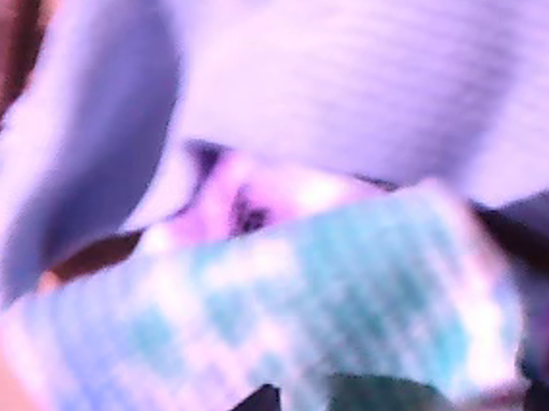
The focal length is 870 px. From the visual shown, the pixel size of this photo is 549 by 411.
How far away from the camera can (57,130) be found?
196 mm

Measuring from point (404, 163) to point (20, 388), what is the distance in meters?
0.141

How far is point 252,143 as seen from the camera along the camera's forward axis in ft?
0.561

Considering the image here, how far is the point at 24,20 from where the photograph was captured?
0.899 ft

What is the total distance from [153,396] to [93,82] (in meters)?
0.081

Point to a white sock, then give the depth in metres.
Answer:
(530, 31), 0.161 metres

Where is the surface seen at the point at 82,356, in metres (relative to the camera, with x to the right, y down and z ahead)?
(-0.030, 0.024, 0.144)

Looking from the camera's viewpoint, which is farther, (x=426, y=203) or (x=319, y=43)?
(x=319, y=43)

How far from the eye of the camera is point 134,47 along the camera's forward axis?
0.197 m

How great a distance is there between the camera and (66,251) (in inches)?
8.62

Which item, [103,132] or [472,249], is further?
[103,132]

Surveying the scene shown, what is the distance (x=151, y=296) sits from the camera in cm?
14.1

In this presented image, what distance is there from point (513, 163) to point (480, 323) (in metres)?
0.050

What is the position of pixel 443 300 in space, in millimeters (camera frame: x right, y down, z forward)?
(25, 14, 129)

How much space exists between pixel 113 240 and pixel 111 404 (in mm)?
101

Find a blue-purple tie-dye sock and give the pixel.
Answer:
[319, 342]

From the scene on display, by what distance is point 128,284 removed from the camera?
0.143 meters

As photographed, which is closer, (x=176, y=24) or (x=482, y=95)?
(x=482, y=95)

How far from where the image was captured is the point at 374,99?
0.542ft
